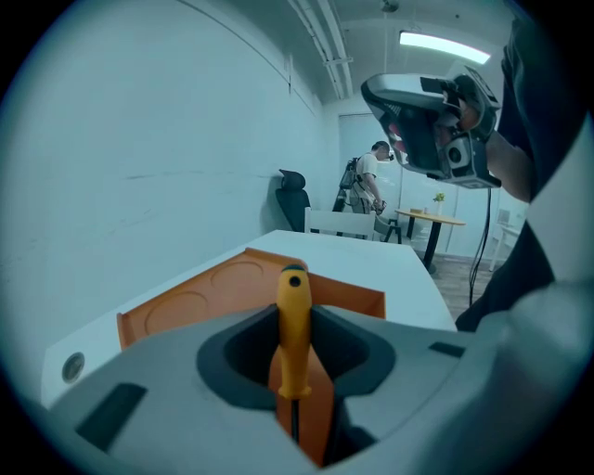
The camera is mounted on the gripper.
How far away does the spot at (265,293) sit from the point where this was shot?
about 16.8 centimeters
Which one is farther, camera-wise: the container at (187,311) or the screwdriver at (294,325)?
the container
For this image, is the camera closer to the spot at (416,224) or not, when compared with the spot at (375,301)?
no
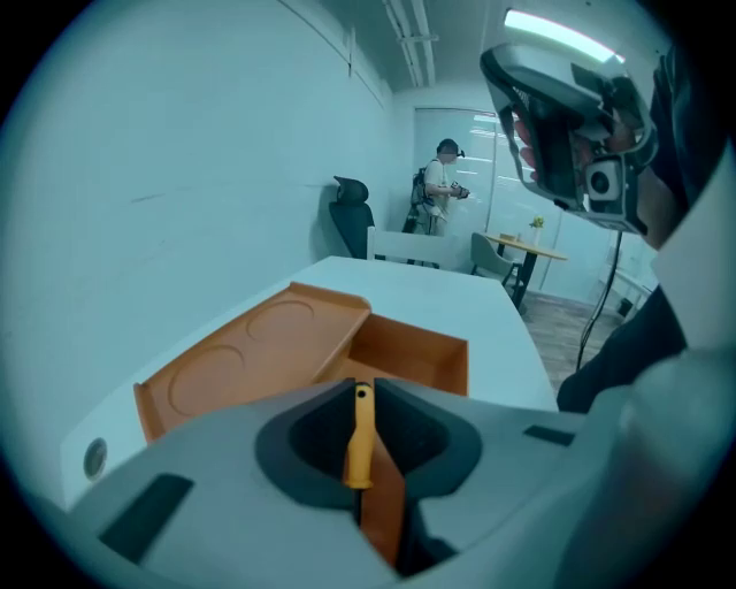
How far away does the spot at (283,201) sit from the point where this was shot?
about 68.1 centimeters
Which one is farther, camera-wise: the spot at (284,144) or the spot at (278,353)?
the spot at (284,144)
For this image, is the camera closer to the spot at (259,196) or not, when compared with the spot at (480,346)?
no
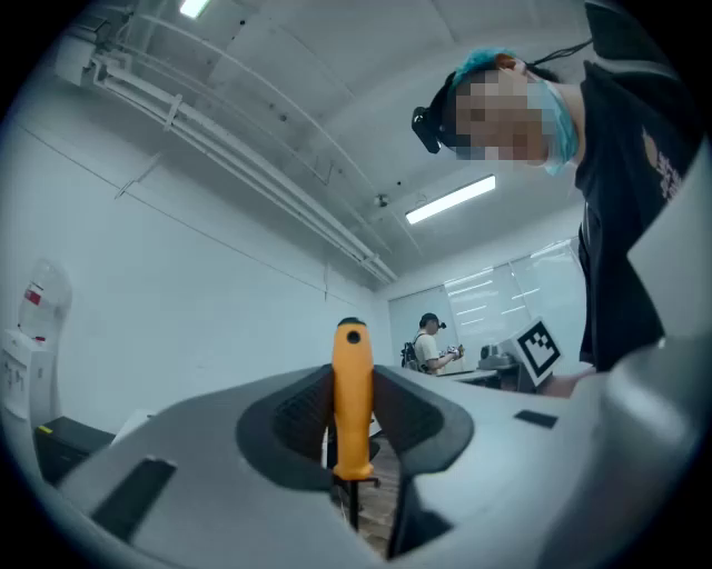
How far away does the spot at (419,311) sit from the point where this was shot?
about 273.9 centimeters
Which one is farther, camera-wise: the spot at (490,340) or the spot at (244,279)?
the spot at (490,340)
